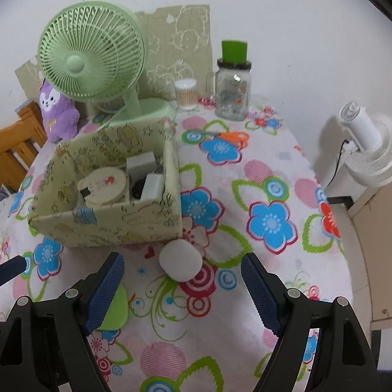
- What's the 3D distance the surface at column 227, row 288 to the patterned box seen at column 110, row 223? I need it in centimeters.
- About 15.9 centimeters.
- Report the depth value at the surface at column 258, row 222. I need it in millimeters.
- That's 257 millimeters.
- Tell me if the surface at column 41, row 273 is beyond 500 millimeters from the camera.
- no
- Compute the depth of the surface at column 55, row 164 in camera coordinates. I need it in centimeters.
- 23.2 centimeters.
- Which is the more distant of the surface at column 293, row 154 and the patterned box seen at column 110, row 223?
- The surface at column 293, row 154, I'd say.
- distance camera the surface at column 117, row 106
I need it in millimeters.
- The surface at column 117, row 106 sits about 481 millimeters away.
